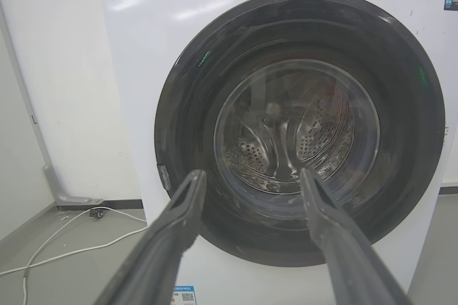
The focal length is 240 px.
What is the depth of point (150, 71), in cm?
39.4
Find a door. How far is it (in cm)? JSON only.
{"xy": [416, 138], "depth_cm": 40.6}
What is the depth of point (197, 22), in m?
0.371
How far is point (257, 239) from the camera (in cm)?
48.8
